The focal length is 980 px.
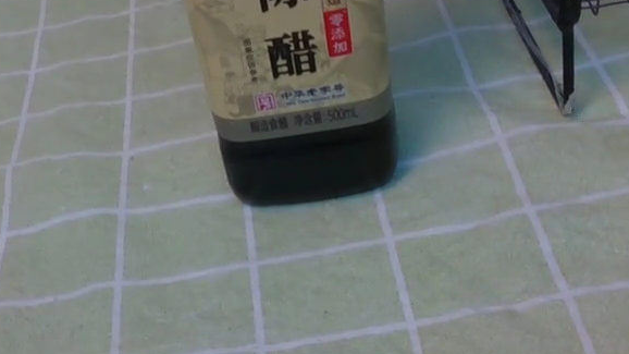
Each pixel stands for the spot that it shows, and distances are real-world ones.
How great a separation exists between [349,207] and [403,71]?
0.298 ft

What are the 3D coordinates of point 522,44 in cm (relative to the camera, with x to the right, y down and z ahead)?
(8.9, -5.7, 43.7)

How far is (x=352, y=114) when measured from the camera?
353 millimetres

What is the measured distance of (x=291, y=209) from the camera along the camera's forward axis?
0.369 meters

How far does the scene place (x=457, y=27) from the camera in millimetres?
454

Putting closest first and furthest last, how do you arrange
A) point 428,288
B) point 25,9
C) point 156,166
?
point 428,288 < point 156,166 < point 25,9

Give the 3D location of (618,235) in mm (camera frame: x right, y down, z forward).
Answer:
(100, 20, 333)

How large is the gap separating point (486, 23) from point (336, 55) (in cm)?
13.9

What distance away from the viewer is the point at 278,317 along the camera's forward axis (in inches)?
12.75

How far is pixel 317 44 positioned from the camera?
335mm

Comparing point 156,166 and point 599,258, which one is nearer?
point 599,258

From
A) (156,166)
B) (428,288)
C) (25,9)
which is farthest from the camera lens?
(25,9)

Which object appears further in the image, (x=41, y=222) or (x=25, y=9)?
(x=25, y=9)

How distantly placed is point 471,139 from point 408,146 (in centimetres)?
2.4

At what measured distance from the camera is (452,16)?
463mm

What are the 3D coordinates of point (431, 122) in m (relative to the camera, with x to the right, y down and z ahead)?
(0.047, -0.022, 0.401)

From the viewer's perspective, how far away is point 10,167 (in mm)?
415

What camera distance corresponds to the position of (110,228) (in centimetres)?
37.3

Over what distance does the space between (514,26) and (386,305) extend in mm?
178

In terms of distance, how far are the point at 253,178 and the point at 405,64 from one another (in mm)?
105

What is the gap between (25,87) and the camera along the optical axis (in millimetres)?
464
